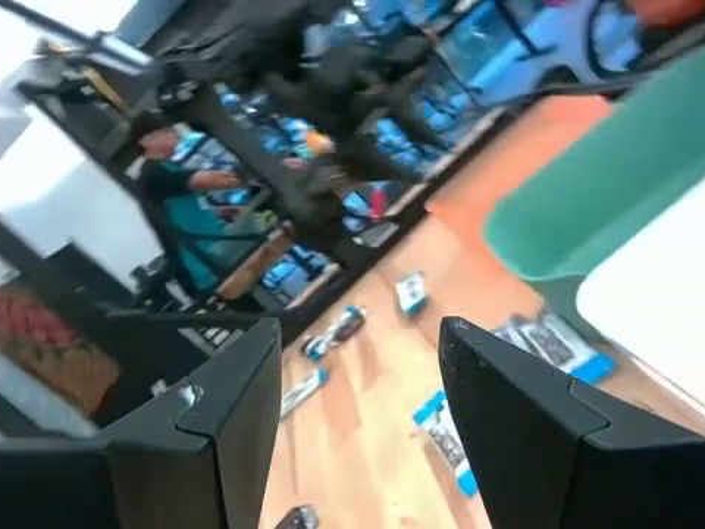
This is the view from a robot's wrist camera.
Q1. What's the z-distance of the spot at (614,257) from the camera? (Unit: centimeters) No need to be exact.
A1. 25 centimeters.

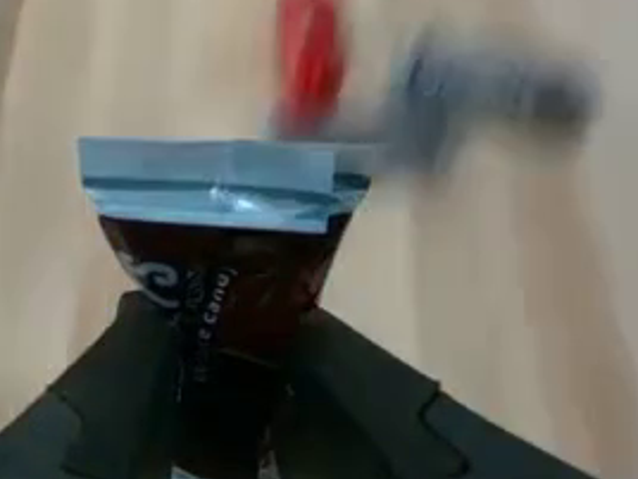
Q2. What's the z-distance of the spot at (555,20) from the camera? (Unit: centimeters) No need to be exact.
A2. 41 centimeters.

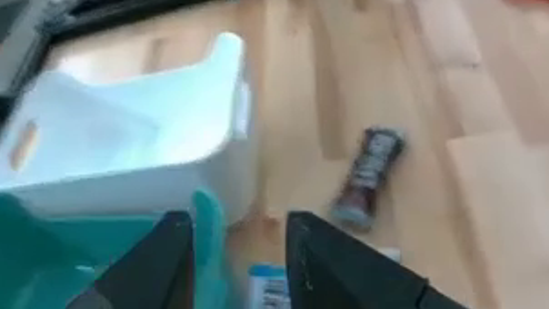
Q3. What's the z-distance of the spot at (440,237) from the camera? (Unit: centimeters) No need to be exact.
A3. 38 centimeters.

